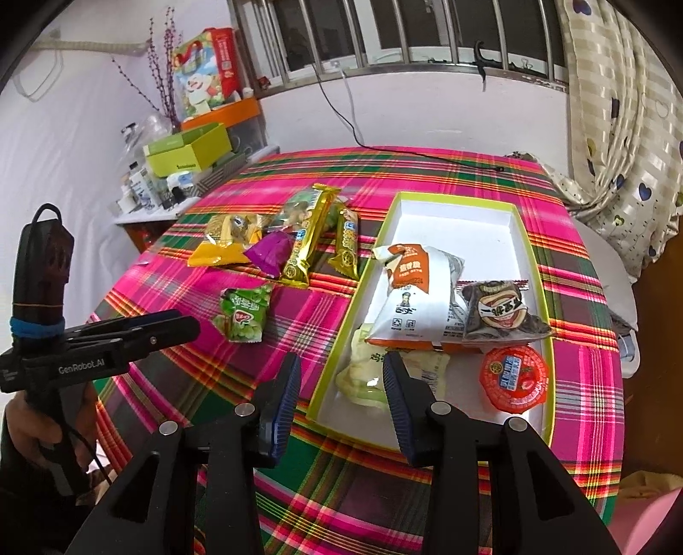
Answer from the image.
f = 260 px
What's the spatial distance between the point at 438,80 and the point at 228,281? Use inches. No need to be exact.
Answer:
That's roughly 29 in.
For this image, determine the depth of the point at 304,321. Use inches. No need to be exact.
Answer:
Estimated at 10 in.
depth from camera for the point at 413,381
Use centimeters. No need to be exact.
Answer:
Roughly 9 cm.
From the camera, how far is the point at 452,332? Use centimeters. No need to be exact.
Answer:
17 cm from the camera.
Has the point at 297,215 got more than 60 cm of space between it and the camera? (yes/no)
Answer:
no
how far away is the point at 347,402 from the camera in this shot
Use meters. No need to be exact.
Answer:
Around 0.18 m.
